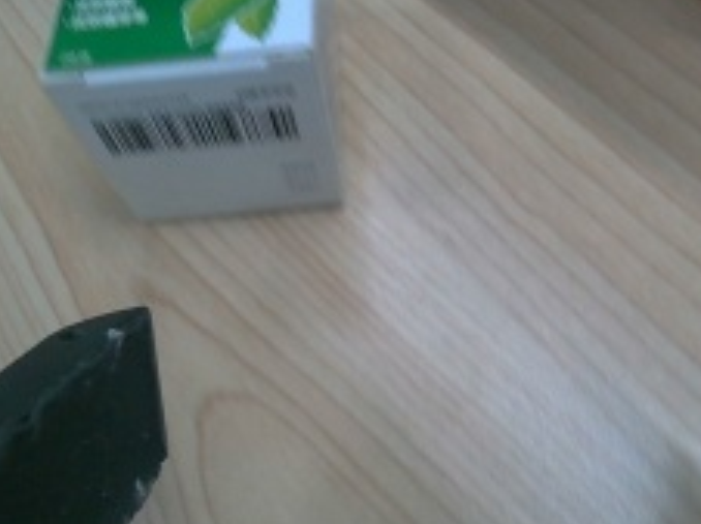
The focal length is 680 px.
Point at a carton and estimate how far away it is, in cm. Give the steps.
Position in the image: (193, 60)
Edge pixels: (41, 77), (310, 54)
Span in the image = √((310 - 41)² + (77 - 54)²) = 270 px
Physical span ≈ 4.5 cm
Depth = focal length · physical span / span in the image = 680 · 4.5 / 270 = 11.3 cm
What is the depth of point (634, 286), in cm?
13.8
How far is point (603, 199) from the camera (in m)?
0.148
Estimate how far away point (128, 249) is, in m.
0.148
